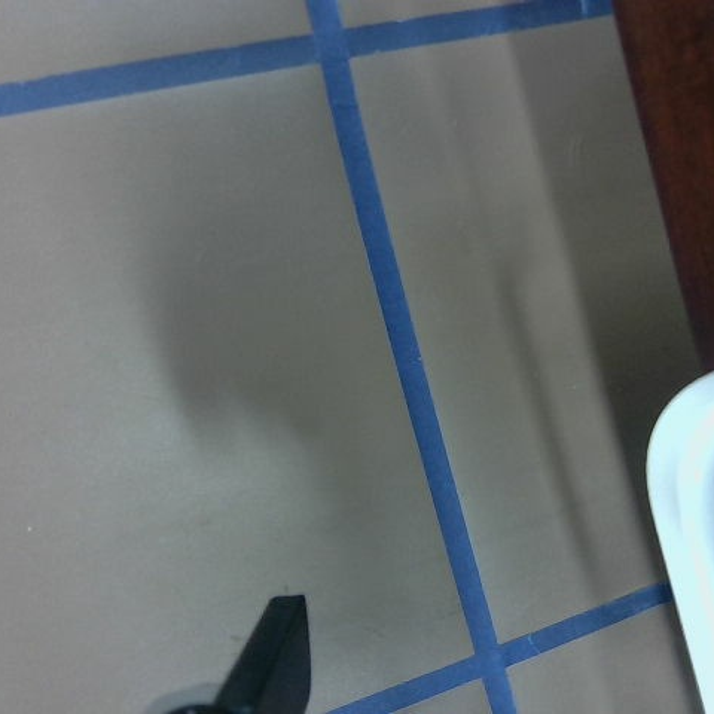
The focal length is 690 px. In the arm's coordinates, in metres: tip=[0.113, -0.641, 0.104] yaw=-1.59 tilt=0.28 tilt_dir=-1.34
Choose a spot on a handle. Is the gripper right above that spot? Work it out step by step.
Handle: pixel (710, 507)
Where the gripper would land: (420, 499)
Gap right in the picture ≈ 0.027 m
Gap up in the picture ≈ 0.030 m
Picture right, in the arm's axes = (cos(yaw), sin(yaw)) = (cos(-1.59), sin(-1.59)) = (-0.019, -1.000)
Picture up, in the arm's axes = (-sin(yaw), cos(yaw)) = (1.000, -0.019)
Move = gap right × picture right + gap up × picture up = 0.027 × (-0.019, -1.000) + 0.030 × (1.000, -0.019) = (0.029, -0.028) m
Target = tip + move = (0.113, -0.641) + (0.029, -0.028) = (0.142, -0.669) m
Length of the move = √(0.029² + (-0.028)²) = 0.040 m
Lined up (within 0.02 m)? 0.040 ≥ 0.02, so no
